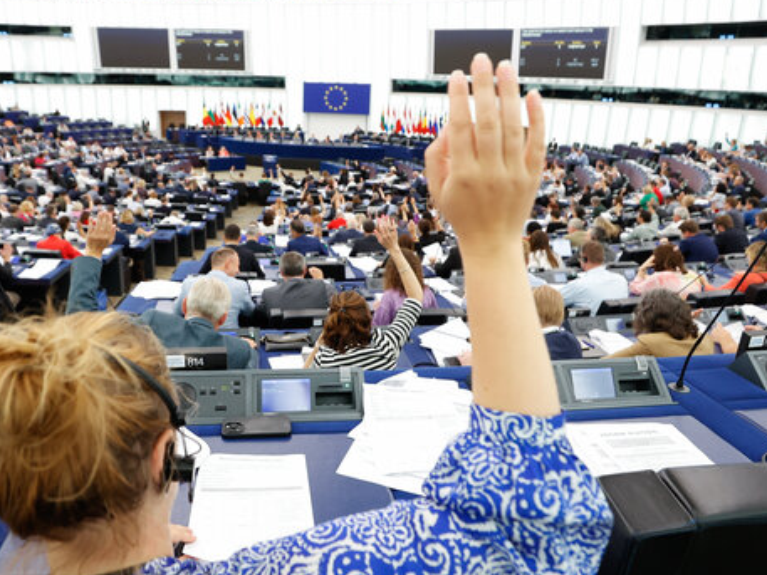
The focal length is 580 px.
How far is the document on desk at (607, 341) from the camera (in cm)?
317.2
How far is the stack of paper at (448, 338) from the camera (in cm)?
288.7
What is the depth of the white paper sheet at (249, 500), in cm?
140.2
